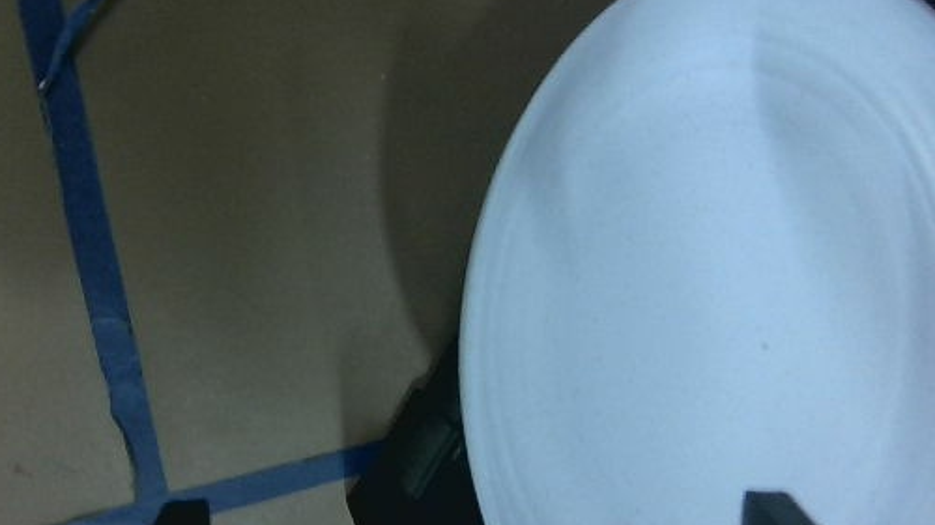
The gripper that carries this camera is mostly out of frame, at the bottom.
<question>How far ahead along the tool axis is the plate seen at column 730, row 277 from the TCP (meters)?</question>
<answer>I'd say 0.091 metres.</answer>
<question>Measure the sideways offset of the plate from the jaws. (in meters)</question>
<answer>0.081 metres to the right, approximately.</answer>
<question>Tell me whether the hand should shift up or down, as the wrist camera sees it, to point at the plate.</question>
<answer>Camera frame says up.</answer>
